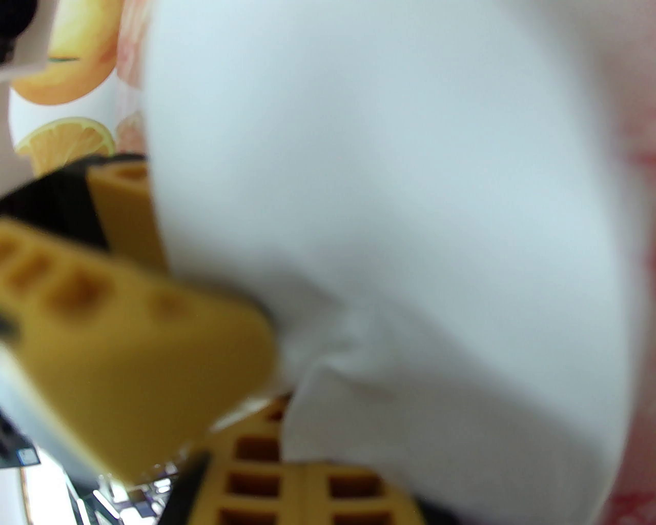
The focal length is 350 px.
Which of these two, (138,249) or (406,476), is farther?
(138,249)

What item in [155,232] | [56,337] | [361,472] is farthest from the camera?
[155,232]

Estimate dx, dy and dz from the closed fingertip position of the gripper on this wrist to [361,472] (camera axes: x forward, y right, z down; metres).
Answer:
(-0.034, 0.008, -0.005)

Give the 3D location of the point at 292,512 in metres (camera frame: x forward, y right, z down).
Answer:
(0.043, -0.003, 0.043)

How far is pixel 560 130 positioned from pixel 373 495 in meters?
0.07

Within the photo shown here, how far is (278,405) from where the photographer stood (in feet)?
0.22

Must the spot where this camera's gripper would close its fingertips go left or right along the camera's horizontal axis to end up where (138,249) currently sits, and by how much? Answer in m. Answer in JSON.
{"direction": "left", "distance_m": 0.048}

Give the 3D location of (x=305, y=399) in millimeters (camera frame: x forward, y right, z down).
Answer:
(61, 0, 29)

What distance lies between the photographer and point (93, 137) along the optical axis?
503mm

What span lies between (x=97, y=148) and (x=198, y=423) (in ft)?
2.07

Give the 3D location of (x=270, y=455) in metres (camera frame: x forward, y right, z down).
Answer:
(0.065, -0.008, 0.046)

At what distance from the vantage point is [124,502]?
2.52 metres

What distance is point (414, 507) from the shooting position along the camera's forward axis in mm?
41

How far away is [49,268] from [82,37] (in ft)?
2.16

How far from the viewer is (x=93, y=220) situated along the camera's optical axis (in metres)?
0.09

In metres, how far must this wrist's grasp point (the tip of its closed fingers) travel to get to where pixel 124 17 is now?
0.56

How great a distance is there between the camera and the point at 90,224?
0.283 feet

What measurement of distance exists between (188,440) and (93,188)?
7.2 centimetres

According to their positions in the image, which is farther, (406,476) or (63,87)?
(63,87)

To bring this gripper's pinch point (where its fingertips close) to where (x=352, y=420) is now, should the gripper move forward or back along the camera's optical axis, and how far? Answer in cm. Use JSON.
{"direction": "back", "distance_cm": 3.3}

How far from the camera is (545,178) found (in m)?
0.04

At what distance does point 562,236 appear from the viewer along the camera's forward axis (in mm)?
36

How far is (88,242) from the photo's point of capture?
3.50 inches

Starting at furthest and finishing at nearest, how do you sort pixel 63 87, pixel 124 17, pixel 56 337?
pixel 63 87, pixel 124 17, pixel 56 337

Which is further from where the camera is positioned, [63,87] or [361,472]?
[63,87]

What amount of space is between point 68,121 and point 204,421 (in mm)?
641

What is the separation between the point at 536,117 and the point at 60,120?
0.67m
